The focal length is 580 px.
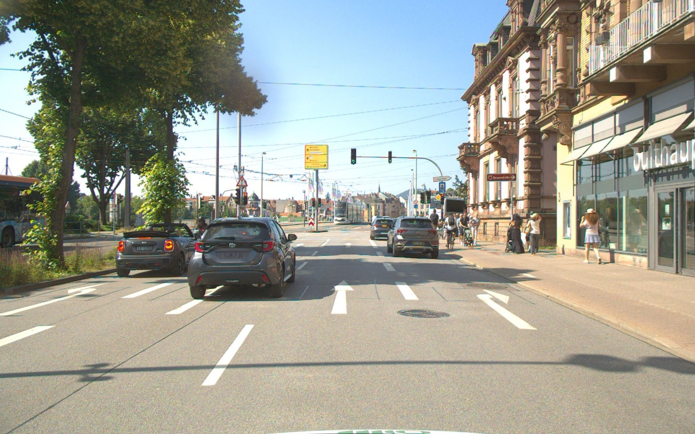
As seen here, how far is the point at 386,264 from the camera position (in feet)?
61.7

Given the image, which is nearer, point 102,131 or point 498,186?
point 498,186

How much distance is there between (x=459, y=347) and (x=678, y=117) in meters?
11.3

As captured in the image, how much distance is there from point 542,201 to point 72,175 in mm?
21263

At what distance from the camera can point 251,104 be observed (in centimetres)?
2710

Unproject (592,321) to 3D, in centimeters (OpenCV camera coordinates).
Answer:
(367, 158, 895)

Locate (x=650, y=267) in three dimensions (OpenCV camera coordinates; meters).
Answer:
(8.29, 1.45, 16.31)

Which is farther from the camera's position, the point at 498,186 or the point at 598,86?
the point at 498,186

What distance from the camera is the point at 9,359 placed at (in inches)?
247

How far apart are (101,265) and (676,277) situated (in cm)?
1567

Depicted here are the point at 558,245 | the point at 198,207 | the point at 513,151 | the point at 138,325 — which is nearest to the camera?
the point at 138,325

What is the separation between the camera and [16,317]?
350 inches

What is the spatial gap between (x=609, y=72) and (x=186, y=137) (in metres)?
17.7

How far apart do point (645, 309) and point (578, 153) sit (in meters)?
11.9

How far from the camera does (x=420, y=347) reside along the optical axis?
22.0ft

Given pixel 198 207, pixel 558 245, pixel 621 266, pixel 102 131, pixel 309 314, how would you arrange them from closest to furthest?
pixel 309 314, pixel 621 266, pixel 558 245, pixel 198 207, pixel 102 131

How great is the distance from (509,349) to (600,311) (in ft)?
12.7

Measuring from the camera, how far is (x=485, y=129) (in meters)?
38.6

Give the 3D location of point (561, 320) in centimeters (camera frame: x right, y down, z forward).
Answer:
(322, 158, 905)

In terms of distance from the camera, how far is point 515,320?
8820mm

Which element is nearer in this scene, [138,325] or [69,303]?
[138,325]

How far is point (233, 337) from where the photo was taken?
7.16m

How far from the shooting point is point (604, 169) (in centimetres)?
2150
